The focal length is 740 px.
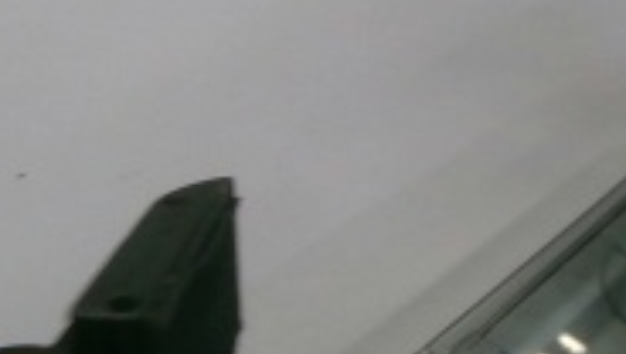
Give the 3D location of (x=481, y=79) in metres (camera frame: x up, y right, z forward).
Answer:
(0.044, 0.077, 0.332)

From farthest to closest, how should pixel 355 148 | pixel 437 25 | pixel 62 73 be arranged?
1. pixel 437 25
2. pixel 62 73
3. pixel 355 148

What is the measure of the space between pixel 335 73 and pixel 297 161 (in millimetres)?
62

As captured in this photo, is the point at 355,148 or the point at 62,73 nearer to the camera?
the point at 355,148

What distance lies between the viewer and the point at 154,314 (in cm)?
7.0

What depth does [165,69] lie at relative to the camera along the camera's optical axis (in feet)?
1.064

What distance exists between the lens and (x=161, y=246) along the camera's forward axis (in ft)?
0.270

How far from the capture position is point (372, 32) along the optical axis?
35.5cm

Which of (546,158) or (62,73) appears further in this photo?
(62,73)

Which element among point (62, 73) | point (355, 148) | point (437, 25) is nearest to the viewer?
point (355, 148)

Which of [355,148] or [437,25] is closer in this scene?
[355,148]

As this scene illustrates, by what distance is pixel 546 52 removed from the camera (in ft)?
1.156

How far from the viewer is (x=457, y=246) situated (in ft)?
0.844

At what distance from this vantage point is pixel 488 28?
36.5cm

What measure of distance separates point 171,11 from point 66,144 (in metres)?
0.103

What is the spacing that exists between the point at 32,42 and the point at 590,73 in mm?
254

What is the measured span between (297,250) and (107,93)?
0.114 metres

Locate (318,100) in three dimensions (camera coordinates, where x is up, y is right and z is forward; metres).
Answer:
(0.032, 0.003, 0.314)

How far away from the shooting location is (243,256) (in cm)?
24.9

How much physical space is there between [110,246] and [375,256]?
0.291 feet

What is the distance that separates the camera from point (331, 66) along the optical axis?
333 millimetres

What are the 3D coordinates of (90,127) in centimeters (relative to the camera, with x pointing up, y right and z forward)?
(1.9, -8.6, 29.4)

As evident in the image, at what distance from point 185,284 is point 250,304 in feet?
0.531
